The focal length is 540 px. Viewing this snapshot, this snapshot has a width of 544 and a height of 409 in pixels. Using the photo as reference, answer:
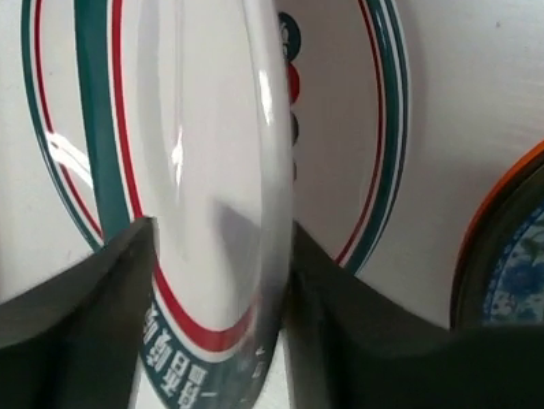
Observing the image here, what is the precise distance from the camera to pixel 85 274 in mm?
99

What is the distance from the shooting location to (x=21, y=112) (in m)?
0.33

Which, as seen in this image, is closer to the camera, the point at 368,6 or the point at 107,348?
the point at 107,348

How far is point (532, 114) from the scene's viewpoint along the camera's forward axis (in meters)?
0.16

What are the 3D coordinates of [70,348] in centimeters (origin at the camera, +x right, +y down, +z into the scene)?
(-2.7, 1.9, 7.1)

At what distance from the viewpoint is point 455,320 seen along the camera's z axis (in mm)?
169

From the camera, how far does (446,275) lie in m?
0.19

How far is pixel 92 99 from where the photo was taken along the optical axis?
22.9 cm

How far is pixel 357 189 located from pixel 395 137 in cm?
3.4

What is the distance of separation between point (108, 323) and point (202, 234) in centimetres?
10.9

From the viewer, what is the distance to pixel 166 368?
0.19 m

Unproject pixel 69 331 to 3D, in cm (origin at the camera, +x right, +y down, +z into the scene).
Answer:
(-2.8, 1.7, 7.3)

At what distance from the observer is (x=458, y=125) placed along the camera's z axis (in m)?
0.17

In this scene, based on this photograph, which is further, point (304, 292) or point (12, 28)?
point (12, 28)

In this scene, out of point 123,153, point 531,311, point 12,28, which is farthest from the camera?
point 12,28

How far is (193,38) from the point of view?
184mm

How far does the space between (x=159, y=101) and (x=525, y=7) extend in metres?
0.13

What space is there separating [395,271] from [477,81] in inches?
2.99

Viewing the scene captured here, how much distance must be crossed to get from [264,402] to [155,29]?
0.617 ft

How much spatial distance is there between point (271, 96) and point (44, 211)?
29.2 cm

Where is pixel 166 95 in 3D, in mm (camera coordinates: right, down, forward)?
(-41, -42, 203)

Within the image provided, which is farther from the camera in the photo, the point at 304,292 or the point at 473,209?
the point at 473,209

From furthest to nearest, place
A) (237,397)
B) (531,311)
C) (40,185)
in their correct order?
1. (40,185)
2. (531,311)
3. (237,397)
